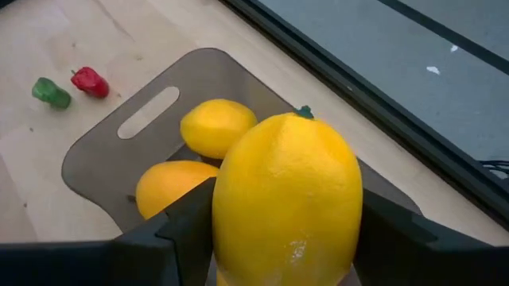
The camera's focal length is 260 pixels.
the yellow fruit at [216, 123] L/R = left
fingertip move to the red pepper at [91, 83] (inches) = left 7.2, up 0.9, forward 6.9
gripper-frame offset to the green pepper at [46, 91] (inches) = left 9.1, up 0.6, forward 6.8
